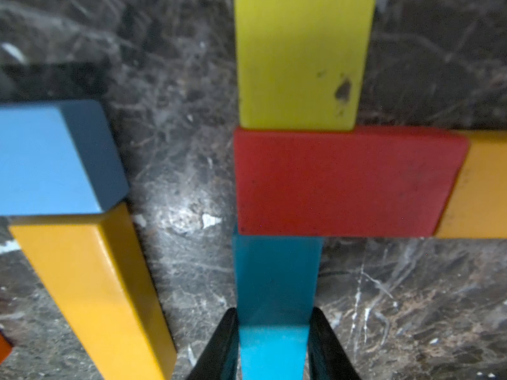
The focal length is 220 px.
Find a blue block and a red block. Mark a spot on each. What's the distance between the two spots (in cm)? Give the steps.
Blue block: at (43, 157), depth ≈ 5.7 cm
Red block: at (365, 182), depth ≈ 6.0 cm
Difference in the image plane ≈ 8.7 cm
Depth difference = 6.0 − 5.7 = 0.3 cm
Distance = √(difference in the image plane² + depth difference²) = √(8.7² + 0.3²) = 8.7 cm
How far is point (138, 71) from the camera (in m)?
0.062
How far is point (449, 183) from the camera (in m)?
0.061
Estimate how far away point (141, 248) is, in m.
0.089
